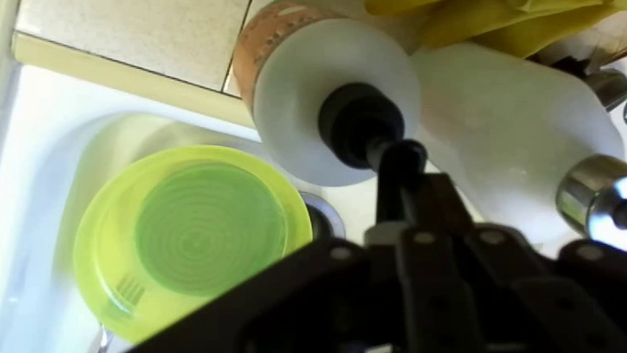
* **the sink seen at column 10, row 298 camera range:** 15.6 inches.
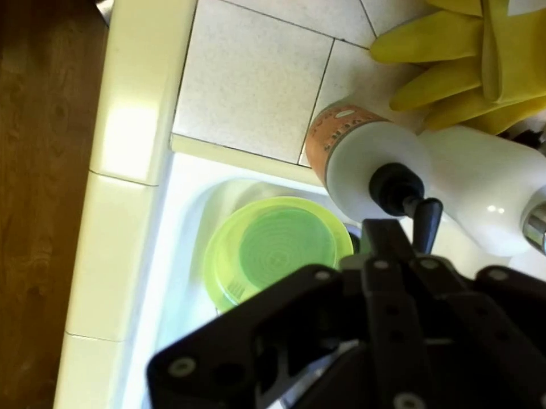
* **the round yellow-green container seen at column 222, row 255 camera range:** 20.3 inches.
